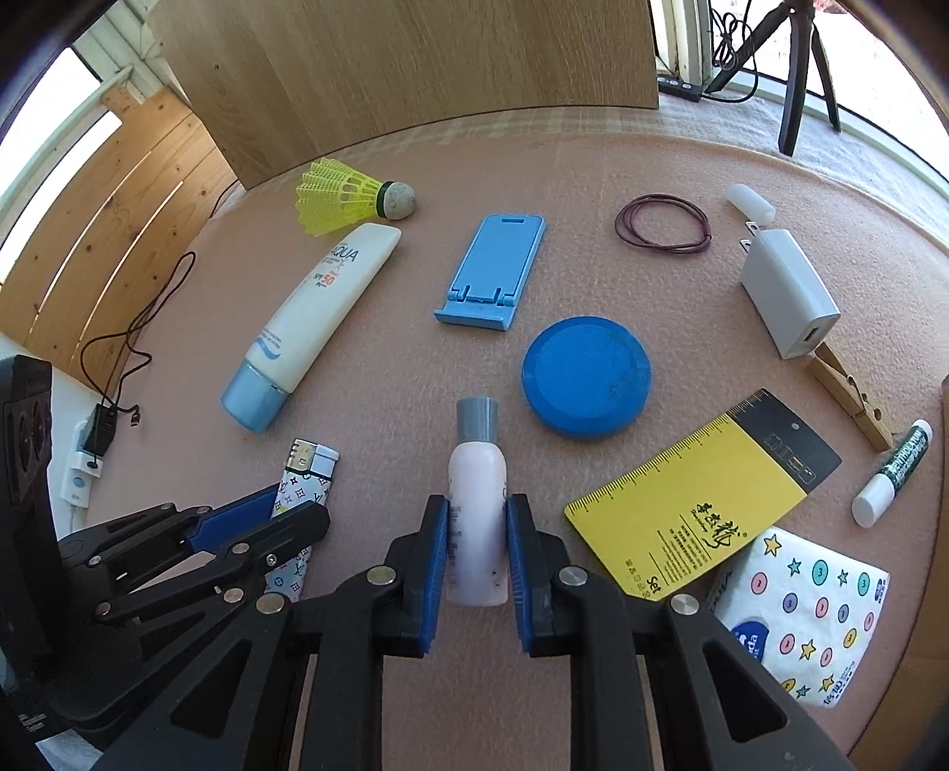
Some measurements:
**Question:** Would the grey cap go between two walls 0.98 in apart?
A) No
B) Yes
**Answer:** B) Yes

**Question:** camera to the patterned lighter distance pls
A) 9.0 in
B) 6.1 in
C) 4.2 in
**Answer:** B) 6.1 in

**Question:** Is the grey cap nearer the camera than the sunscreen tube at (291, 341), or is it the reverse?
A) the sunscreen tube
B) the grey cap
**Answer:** B) the grey cap

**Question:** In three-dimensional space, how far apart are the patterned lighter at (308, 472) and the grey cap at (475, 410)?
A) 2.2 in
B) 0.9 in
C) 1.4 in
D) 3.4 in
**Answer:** D) 3.4 in

